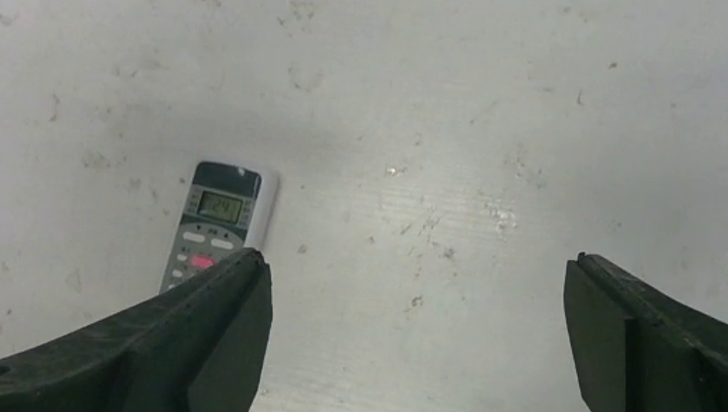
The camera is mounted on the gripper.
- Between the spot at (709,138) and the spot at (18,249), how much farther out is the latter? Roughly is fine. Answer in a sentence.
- It's 10 centimetres farther away.
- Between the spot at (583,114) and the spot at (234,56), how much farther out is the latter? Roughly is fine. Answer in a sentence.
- It's 6 centimetres farther away.
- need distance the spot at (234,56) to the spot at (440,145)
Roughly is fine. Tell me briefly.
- ~15 centimetres
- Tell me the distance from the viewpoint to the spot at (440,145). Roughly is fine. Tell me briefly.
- Somewhere near 37 centimetres.
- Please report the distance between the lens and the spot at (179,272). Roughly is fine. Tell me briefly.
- Somewhere near 38 centimetres.
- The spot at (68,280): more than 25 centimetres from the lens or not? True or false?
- true
